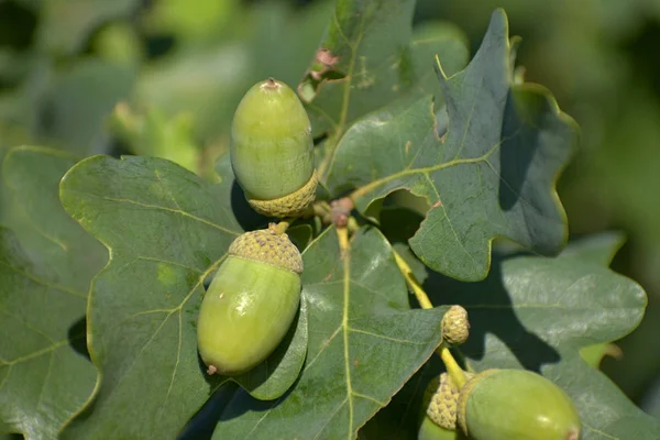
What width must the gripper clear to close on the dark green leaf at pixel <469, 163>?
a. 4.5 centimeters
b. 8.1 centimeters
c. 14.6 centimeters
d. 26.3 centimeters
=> a
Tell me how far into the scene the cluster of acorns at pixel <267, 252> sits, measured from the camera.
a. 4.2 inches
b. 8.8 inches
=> b
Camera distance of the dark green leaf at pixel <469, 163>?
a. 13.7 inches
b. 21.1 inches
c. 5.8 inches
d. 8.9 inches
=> d
